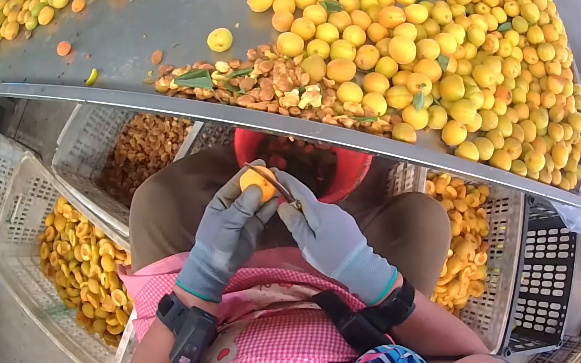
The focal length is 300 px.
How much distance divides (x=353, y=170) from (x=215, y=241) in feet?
1.34

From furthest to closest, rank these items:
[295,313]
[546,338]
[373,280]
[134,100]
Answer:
[546,338], [134,100], [295,313], [373,280]

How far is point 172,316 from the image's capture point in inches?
11.27

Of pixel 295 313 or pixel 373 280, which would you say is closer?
pixel 373 280

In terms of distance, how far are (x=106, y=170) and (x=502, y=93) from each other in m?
1.05

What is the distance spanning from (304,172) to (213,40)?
0.43 metres

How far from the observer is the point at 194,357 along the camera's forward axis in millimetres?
255

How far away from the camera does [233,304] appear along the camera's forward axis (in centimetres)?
37.9

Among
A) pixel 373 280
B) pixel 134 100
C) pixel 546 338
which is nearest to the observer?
pixel 373 280

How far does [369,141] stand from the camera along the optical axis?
430 mm

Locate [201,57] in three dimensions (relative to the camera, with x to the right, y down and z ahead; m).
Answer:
(-0.166, -0.222, 0.484)

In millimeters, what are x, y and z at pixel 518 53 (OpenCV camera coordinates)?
(528, -312, 496)

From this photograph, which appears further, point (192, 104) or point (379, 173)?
point (379, 173)

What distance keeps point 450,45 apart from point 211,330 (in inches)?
23.34

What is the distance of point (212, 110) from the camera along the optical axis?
16.17 inches

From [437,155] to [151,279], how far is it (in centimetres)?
47.7

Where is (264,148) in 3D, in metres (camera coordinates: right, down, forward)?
(-0.071, -0.091, 0.800)

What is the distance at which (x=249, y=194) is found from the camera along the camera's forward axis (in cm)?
33.4

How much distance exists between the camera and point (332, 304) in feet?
1.14

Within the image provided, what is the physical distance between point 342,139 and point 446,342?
31.3 centimetres

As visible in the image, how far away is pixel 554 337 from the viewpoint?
55.9cm

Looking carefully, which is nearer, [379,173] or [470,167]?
[470,167]

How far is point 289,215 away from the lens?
328mm
